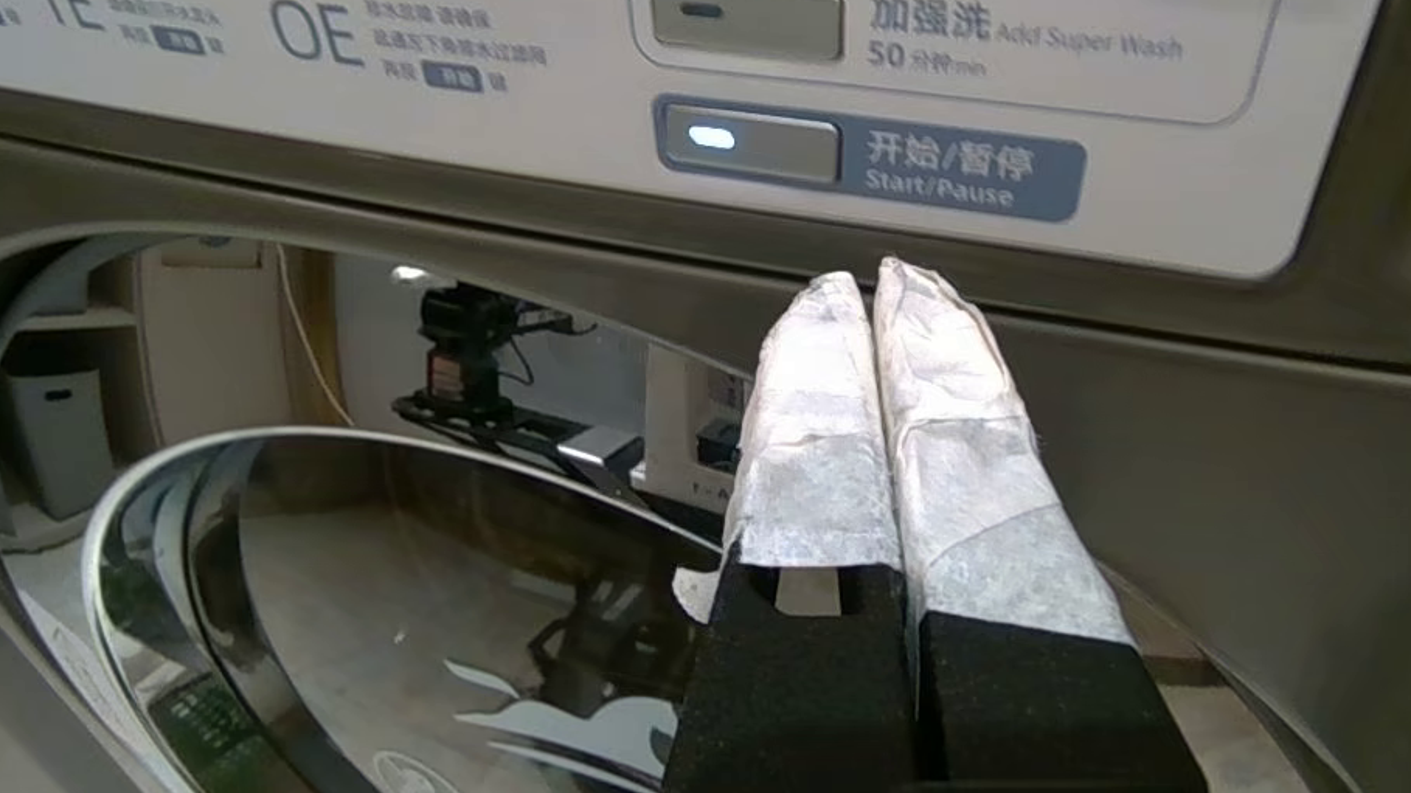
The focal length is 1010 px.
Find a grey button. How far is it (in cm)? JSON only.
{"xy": [764, 20], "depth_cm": 14.8}
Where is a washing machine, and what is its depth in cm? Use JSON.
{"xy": [323, 78], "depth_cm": 17.6}
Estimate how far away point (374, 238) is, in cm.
20.1
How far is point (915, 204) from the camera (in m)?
0.161
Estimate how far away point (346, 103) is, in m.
0.178
